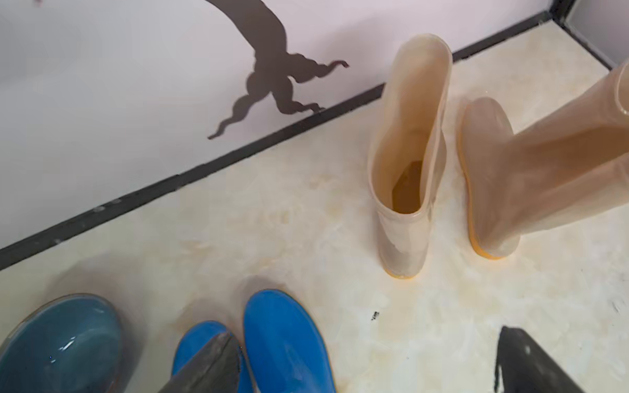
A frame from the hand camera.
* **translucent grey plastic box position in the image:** Translucent grey plastic box not found.
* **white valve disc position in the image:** Can't see any white valve disc.
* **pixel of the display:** No display in this image.
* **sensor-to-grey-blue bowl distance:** 18.7 inches.
